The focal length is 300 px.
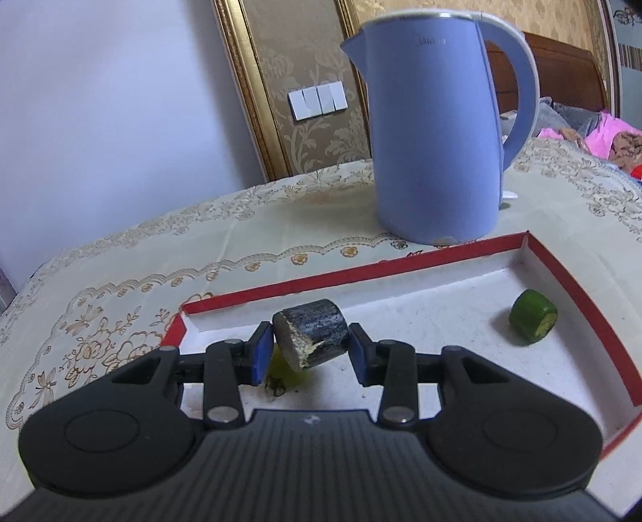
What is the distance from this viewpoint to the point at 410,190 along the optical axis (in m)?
0.277

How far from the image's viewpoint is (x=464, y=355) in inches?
3.40

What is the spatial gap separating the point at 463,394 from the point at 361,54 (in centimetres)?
29.2

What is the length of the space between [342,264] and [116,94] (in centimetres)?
91.8

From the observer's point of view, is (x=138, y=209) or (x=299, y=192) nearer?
(x=299, y=192)

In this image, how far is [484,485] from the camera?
3.4 centimetres

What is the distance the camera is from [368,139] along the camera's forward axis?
0.930 meters

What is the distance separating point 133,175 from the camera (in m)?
0.836

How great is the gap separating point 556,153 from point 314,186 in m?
0.475

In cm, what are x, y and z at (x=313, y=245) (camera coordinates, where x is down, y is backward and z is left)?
(-1.2, -33.7, -0.3)

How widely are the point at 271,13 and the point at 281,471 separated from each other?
0.962m

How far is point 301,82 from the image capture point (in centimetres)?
78.0

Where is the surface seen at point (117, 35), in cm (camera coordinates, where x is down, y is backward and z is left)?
(-69.1, -59.5, 61.0)

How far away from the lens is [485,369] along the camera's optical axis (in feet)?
0.258

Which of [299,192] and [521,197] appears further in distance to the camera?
[299,192]

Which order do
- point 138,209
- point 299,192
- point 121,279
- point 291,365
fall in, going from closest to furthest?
1. point 291,365
2. point 121,279
3. point 299,192
4. point 138,209

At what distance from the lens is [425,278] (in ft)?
0.755

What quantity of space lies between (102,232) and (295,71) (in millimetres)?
845

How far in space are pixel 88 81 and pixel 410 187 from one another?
3.333 ft

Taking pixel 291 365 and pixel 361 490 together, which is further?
pixel 291 365

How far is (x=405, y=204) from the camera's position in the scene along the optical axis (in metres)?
0.289

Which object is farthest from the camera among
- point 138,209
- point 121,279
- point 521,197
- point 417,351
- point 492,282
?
point 138,209

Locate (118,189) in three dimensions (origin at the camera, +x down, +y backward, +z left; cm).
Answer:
(-22.1, -83.7, 64.4)
